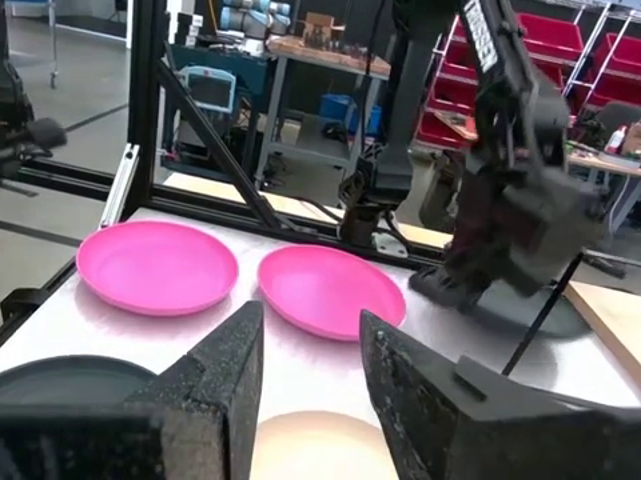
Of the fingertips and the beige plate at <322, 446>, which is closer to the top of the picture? the fingertips
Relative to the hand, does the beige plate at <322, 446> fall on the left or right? right
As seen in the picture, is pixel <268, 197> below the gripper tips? no
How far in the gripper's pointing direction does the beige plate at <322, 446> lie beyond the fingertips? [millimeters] ~183 millimeters
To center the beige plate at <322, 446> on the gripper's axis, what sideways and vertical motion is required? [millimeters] right: 38 millimeters, down: 233 millimeters
